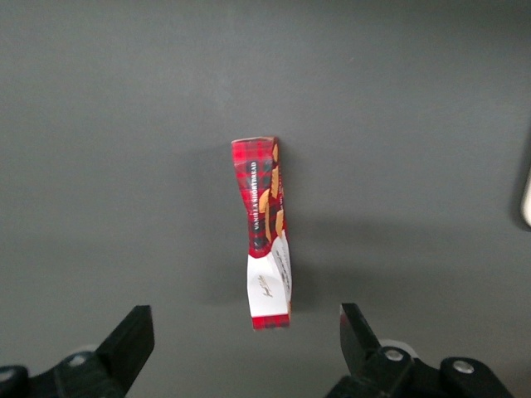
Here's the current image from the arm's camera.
How far is the box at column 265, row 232 from the end effector fingertips? Use cm. No need to be exact.
Answer: roughly 18 centimeters
